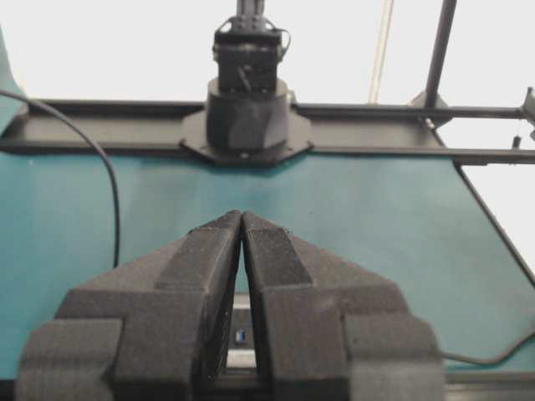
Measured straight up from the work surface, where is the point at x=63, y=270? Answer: Its height is 0.0 cm.
